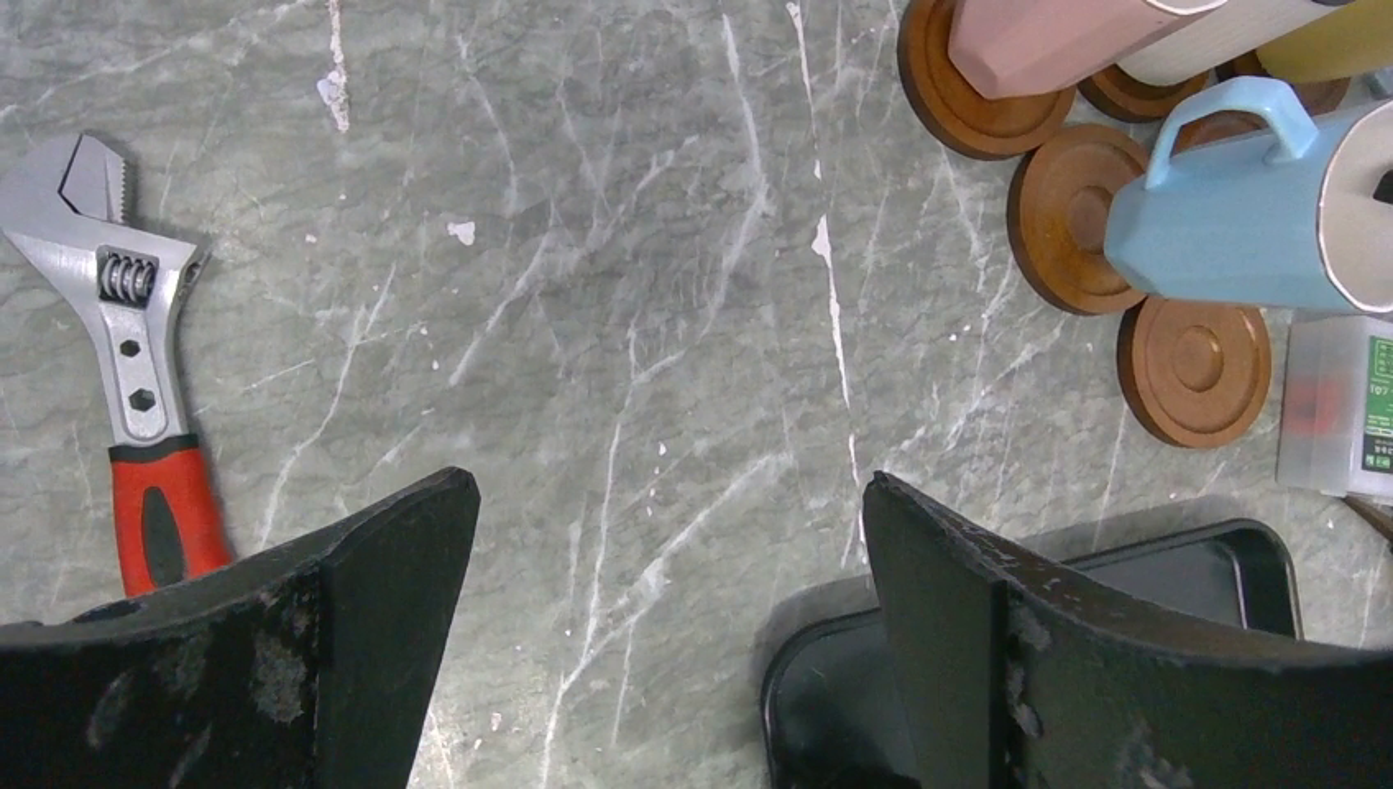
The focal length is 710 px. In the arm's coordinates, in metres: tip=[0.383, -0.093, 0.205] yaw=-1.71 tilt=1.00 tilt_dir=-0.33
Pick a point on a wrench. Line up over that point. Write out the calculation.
Wrench: at (124, 272)
Where the gripper would land: (568, 467)
Gap right in the image ≈ -0.177 m
Gap up in the image ≈ 0.075 m
Image right, in the arm's axes = (cos(yaw), sin(yaw)) = (cos(-1.71), sin(-1.71)) = (-0.139, -0.990)
Image up, in the arm's axes = (-sin(yaw), cos(yaw)) = (0.990, -0.139)
Move = gap right * image right + gap up * image up = -0.177 * (-0.139, -0.990) + 0.075 * (0.990, -0.139) = (0.099, 0.165) m
Goal = tip + move = (0.383, -0.093) + (0.099, 0.165) = (0.482, 0.072) m
Distance to move = sqrt(0.099^2 + 0.165^2) = 0.192 m
Lined up before the move (within 0.02 m)? 0.192 >= 0.02, so no
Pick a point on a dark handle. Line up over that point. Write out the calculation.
Dark handle: at (171, 541)
Where the gripper would land: (568, 467)
Gap right in the image ≈ -0.155 m
Gap up in the image ≈ -0.030 m
Image right, in the arm's axes = (cos(yaw), sin(yaw)) = (cos(-1.71), sin(-1.71)) = (-0.139, -0.990)
Image up, in the arm's axes = (-sin(yaw), cos(yaw)) = (0.990, -0.139)
Move = gap right * image right + gap up * image up = -0.155 * (-0.139, -0.990) + (-0.030) * (0.990, -0.139) = (-0.008, 0.158) m
Goal = tip + move = (0.383, -0.093) + (-0.008, 0.158) = (0.375, 0.065) m
Distance to move = sqrt((-0.008)^2 + 0.158^2) = 0.158 m
Lined up before the move (within 0.02 m)? 0.158 >= 0.02, so no
